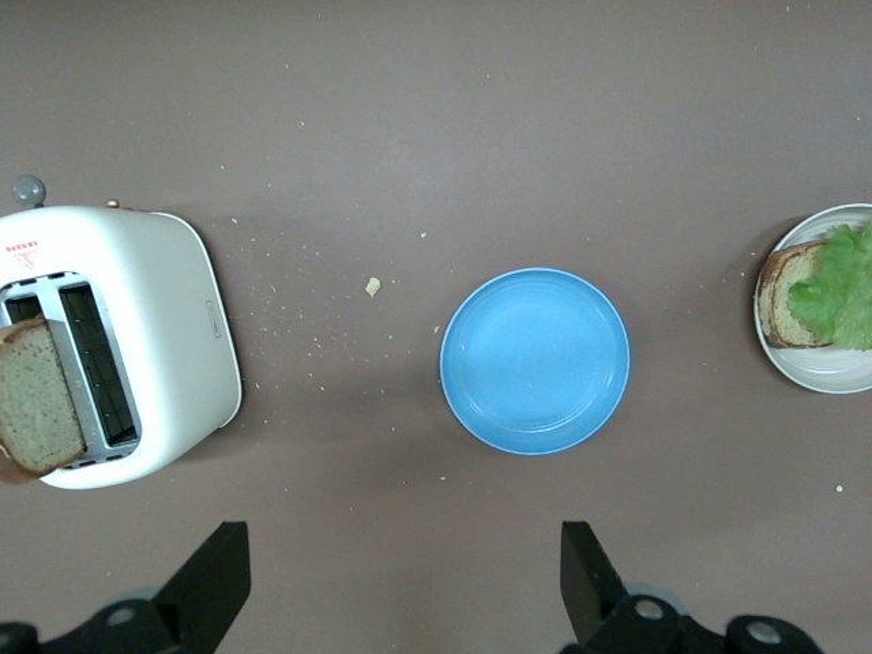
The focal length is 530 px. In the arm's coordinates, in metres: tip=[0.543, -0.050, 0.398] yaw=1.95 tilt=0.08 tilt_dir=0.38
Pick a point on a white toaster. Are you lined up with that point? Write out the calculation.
White toaster: at (123, 285)
Where the gripper would land: (430, 326)
Error right in the picture ≈ -0.227 m
Error up in the picture ≈ 0.062 m
Picture right, in the arm's axes = (cos(yaw), sin(yaw)) = (cos(1.95), sin(1.95)) = (-0.370, 0.929)
Picture up, in the arm's axes = (-sin(yaw), cos(yaw)) = (-0.929, -0.370)
Move = error right × picture right + error up × picture up = -0.227 × (-0.370, 0.929) + 0.062 × (-0.929, -0.370) = (0.026, -0.234) m
New position = tip + move = (0.543, -0.050) + (0.026, -0.234) = (0.569, -0.284) m
Length of the move = √(0.026² + (-0.234)²) = 0.235 m
Lined up (within 0.02 m)? 0.235 ≥ 0.02, so no
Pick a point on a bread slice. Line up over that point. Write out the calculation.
Bread slice: at (41, 429)
Where the gripper would land: (430, 326)
Error right in the picture ≈ -0.275 m
Error up in the picture ≈ -0.038 m
Picture right, in the arm's axes = (cos(yaw), sin(yaw)) = (cos(1.95), sin(1.95)) = (-0.370, 0.929)
Picture up, in the arm's axes = (-sin(yaw), cos(yaw)) = (-0.929, -0.370)
Move = error right × picture right + error up × picture up = -0.275 × (-0.370, 0.929) + (-0.038) × (-0.929, -0.370) = (0.137, -0.241) m
New position = tip + move = (0.543, -0.050) + (0.137, -0.241) = (0.680, -0.291) m
Length of the move = √(0.137² + (-0.241)²) = 0.277 m
Lined up to begin with (within 0.02 m)? 0.277 ≥ 0.02, so no
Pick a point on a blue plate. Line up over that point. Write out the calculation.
Blue plate: at (534, 361)
Where the gripper would land: (430, 326)
Error right in the picture ≈ 0.111 m
Error up in the picture ≈ -0.039 m
Picture right, in the arm's axes = (cos(yaw), sin(yaw)) = (cos(1.95), sin(1.95)) = (-0.370, 0.929)
Picture up, in the arm's axes = (-sin(yaw), cos(yaw)) = (-0.929, -0.370)
Move = error right × picture right + error up × picture up = 0.111 × (-0.370, 0.929) + (-0.039) × (-0.929, -0.370) = (-0.005, 0.118) m
New position = tip + move = (0.543, -0.050) + (-0.005, 0.118) = (0.538, 0.068) m
Length of the move = √((-0.005)² + 0.118²) = 0.118 m
Lined up to begin with (within 0.02 m)? 0.118 ≥ 0.02, so no
